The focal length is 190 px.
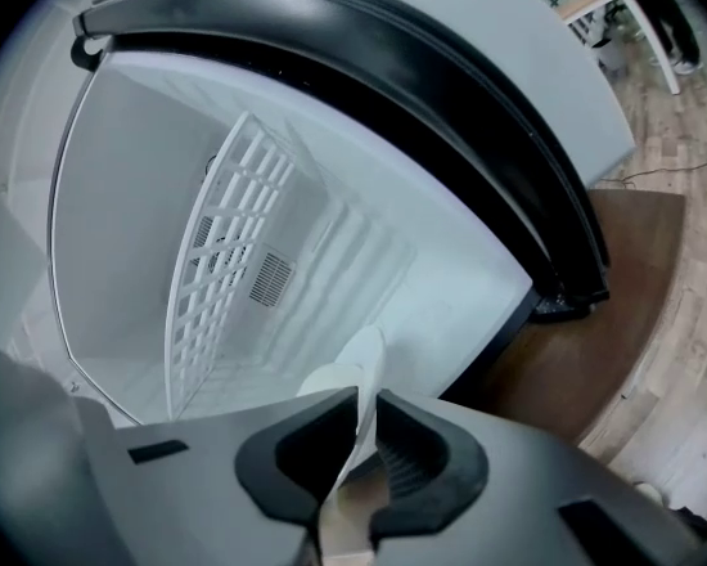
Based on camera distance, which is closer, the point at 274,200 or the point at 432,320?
the point at 432,320

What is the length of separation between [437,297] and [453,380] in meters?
0.084

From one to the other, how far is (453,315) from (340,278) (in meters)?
0.201

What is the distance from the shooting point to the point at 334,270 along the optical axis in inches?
12.39

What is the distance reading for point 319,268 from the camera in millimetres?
314

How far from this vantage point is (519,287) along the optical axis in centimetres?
10.5

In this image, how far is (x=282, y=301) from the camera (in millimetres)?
330

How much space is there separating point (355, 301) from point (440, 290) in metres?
0.168

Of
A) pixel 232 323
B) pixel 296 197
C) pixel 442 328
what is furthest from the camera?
pixel 232 323

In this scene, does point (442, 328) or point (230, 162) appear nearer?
point (230, 162)

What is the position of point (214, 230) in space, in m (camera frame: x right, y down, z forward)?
(-0.114, -0.043, 0.141)

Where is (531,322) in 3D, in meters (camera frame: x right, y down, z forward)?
(0.152, 0.032, 0.125)

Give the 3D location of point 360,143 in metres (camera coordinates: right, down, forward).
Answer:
(0.002, -0.067, 0.083)

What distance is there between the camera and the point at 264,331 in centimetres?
34.5

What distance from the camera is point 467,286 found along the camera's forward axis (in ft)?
0.492

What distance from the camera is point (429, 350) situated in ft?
0.519

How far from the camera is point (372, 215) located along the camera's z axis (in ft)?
0.920

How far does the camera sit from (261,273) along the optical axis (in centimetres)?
31.5

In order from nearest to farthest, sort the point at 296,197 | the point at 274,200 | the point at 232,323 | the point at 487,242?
the point at 487,242 → the point at 274,200 → the point at 296,197 → the point at 232,323

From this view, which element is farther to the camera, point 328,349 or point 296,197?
point 328,349

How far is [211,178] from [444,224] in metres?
0.153

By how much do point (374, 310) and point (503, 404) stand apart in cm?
23.5

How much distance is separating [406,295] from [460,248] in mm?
121
